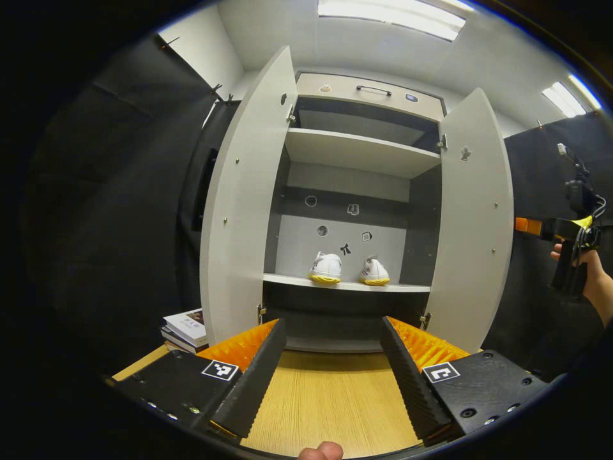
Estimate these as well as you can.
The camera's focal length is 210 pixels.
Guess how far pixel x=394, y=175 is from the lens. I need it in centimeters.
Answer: Around 69.1cm
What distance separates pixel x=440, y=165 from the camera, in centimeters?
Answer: Around 46.9cm
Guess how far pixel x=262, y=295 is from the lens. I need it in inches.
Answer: Around 20.5in
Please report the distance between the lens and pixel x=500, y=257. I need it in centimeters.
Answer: Around 22.3cm
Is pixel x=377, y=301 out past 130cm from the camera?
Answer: No
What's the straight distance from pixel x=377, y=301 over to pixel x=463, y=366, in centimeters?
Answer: Around 74.8cm
